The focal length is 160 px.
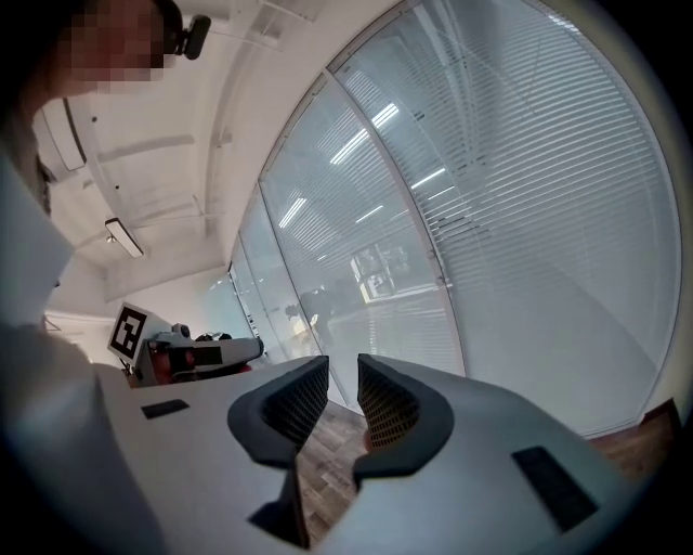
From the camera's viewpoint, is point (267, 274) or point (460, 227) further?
point (267, 274)

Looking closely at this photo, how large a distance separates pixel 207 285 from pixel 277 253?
333.0 cm

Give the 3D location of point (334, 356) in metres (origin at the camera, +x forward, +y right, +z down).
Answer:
(1.245, -0.081, 0.644)

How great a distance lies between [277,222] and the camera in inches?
50.19

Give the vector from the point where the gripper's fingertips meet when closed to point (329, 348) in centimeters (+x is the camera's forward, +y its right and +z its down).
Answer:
(114.4, -10.9, 52.6)

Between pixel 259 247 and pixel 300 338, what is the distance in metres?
1.077

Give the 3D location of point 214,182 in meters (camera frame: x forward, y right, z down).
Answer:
(2.218, -2.286, -1.661)

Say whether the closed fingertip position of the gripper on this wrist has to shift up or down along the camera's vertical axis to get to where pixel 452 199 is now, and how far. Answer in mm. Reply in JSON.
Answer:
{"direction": "up", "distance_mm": 323}

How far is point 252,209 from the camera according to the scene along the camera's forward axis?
5.172ft

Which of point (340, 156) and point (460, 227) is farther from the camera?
point (340, 156)

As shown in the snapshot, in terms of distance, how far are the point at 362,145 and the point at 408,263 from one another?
0.575m

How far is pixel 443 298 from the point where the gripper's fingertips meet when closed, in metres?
0.626

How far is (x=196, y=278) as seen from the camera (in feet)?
10.349

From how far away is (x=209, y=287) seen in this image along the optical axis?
3.309 m

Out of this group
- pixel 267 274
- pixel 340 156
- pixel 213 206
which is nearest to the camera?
pixel 340 156

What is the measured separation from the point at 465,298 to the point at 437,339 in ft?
0.739

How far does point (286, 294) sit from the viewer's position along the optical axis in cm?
150.0

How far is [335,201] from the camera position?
0.824 metres

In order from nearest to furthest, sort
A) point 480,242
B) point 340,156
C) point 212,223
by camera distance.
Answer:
point 480,242
point 340,156
point 212,223

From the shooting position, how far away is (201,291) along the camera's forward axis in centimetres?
317.9

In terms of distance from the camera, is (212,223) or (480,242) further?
(212,223)

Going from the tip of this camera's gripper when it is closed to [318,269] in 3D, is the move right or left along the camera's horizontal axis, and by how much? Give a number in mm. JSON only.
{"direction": "left", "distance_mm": 159}

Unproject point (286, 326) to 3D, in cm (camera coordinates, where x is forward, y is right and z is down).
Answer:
(175.0, -65.1, 56.9)

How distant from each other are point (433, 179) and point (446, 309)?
0.501 metres

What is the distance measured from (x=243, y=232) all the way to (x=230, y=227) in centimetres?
72.0

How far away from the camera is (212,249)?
352.4 centimetres

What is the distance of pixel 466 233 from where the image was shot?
487 mm
